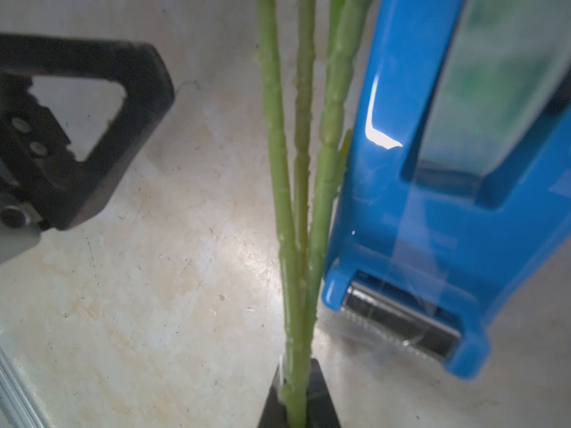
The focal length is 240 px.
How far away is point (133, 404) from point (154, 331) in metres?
0.072

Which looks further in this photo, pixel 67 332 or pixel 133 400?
pixel 67 332

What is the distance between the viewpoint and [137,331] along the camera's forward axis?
0.574 ft

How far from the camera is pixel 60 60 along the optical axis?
73 millimetres

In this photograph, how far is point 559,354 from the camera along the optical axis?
0.233 feet

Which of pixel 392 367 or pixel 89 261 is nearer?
pixel 392 367

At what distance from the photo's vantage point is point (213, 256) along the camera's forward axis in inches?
5.26

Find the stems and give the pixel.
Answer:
(299,221)

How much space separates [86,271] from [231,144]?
0.540 feet

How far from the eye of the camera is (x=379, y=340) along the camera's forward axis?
0.318 ft

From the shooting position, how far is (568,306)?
0.069 metres

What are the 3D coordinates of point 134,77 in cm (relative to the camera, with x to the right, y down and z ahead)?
(-4.4, -3.7, 7.4)

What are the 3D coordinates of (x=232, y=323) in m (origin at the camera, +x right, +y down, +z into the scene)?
(-0.029, 0.057, 0.133)

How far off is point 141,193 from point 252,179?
0.082 metres

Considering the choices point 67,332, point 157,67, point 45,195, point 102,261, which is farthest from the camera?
point 67,332

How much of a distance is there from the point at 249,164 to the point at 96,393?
0.241m

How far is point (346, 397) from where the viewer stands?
0.349ft

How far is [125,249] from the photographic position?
0.169 metres
